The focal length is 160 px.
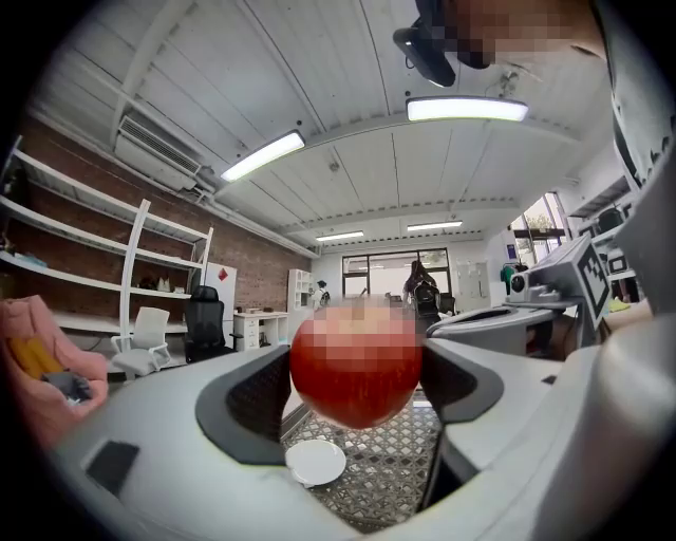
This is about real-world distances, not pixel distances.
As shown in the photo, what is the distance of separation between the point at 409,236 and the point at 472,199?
64.22 inches

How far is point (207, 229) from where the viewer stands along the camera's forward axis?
5.599 ft

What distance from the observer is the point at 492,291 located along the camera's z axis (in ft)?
9.147

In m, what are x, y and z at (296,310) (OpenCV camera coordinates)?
(-1.037, 0.853, 3.090)

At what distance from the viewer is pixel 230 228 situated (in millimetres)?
2060

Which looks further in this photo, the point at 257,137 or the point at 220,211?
the point at 220,211

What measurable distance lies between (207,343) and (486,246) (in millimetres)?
5095

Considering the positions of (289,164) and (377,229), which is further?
(377,229)

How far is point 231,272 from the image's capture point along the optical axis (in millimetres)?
1761

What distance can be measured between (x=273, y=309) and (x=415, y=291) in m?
2.497

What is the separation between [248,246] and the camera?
94.25 inches

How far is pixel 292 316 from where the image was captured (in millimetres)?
3063

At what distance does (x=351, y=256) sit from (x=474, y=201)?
110.48 inches

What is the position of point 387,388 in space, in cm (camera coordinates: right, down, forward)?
(2.2, 6.6, 7.4)

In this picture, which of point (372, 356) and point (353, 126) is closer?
point (372, 356)

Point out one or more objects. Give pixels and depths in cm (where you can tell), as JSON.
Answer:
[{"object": "apple", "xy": [357, 365], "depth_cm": 7.6}, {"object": "plate", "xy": [314, 462]}, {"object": "mesh", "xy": [394, 481]}]

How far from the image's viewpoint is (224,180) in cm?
149.7

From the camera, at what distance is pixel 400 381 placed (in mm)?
76
